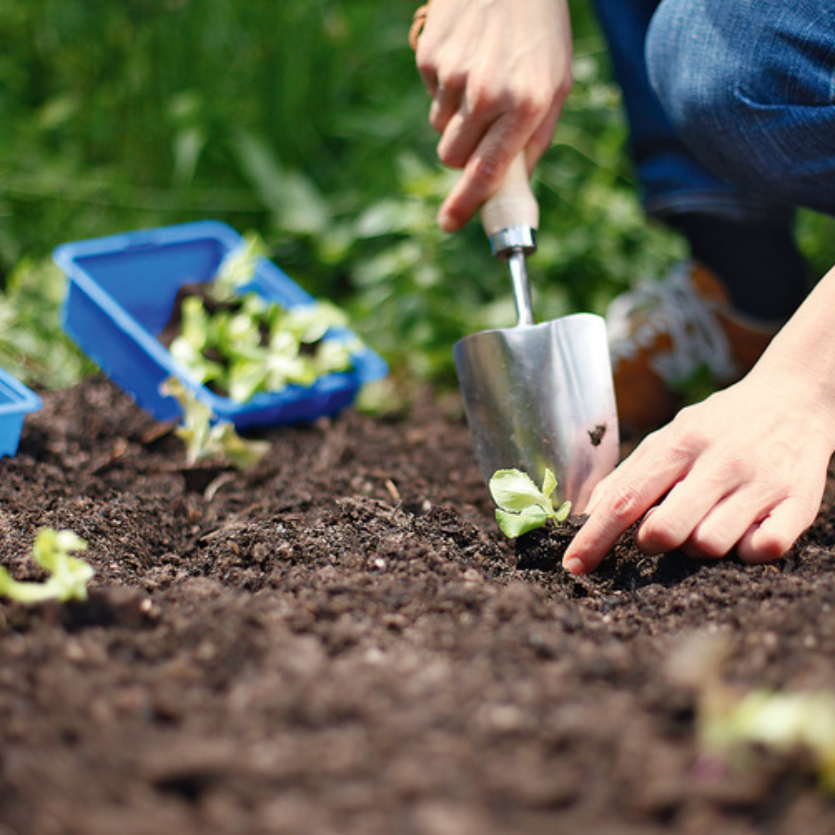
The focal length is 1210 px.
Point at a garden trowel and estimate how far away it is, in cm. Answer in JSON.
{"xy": [538, 370], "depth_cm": 63.6}
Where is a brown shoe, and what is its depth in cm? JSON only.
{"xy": [677, 345], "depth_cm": 81.1}
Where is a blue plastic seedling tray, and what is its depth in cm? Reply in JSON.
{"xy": [143, 311], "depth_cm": 86.7}
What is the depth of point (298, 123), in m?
1.08
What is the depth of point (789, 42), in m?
0.64
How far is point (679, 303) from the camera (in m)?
0.83
